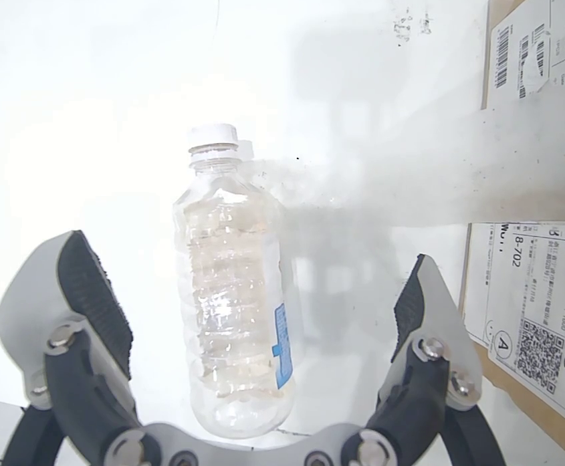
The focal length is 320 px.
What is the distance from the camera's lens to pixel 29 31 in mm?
214

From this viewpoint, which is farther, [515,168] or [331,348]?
[331,348]

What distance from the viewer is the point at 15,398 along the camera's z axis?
0.246 metres

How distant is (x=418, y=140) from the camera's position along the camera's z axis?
0.717ft

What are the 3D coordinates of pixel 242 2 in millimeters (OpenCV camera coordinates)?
(-27, -154, 211)

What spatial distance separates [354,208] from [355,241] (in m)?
0.023

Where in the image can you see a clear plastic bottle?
(233, 300)

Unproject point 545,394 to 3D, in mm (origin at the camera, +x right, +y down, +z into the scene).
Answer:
(119, 72, 144)

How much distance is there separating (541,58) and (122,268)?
280 millimetres

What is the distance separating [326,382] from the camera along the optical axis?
0.238 m

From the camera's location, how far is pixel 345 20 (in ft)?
0.694

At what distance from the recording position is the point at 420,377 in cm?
8.0

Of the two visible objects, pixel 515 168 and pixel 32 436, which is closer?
pixel 32 436

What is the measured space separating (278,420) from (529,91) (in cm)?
22.4

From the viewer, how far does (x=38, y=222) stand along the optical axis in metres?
0.230

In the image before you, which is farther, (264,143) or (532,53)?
(264,143)

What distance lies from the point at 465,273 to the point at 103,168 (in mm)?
267

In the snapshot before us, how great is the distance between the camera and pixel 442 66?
21.3 cm
